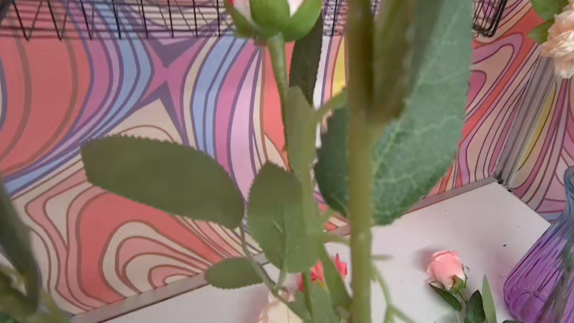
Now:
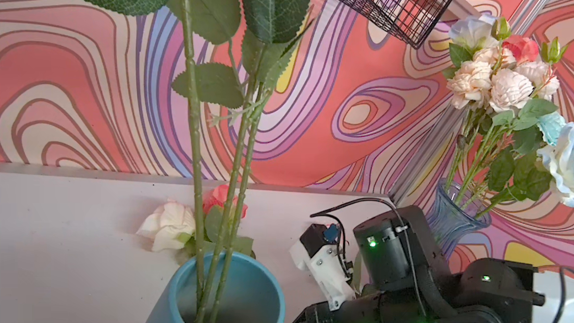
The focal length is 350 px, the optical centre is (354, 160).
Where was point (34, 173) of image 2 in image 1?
[149, 302]
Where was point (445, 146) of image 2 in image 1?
[550, 100]
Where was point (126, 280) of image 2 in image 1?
out of view
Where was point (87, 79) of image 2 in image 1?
hidden
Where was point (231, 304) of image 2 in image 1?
out of view
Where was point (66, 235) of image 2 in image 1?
out of view
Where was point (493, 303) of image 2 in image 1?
moved
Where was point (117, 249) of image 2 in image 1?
out of view
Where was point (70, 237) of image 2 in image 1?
out of view
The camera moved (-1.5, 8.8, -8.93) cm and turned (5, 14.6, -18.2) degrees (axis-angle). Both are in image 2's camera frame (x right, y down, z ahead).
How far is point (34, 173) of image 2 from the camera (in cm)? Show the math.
Match in image 1: (149, 302)
Lens distortion: small, but non-square pixels can throw off triangulation
Estimated depth ≈ 46.5 cm
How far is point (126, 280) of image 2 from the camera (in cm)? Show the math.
Match in image 1: out of view, so can't triangulate
Estimated depth ≈ 41.1 cm
